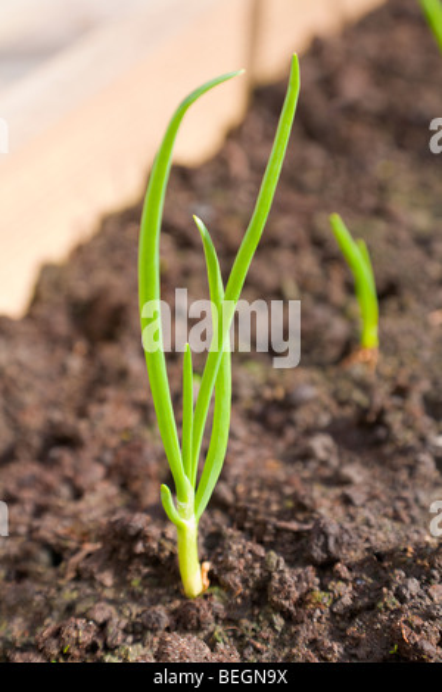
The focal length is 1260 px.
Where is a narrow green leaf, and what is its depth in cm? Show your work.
Position in the image: (153, 281)
Opposite edges: (177, 493), (195, 90)
Apparent size = √((195 - 177)² + (493 - 90)²) = 403 px
True size ≈ 10.0 cm
Depth = focal length × true size / apparent size = 1260 × 10.0 / 403 = 31.3 cm
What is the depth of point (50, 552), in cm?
39.0
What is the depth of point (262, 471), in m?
0.410
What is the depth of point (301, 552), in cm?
36.4
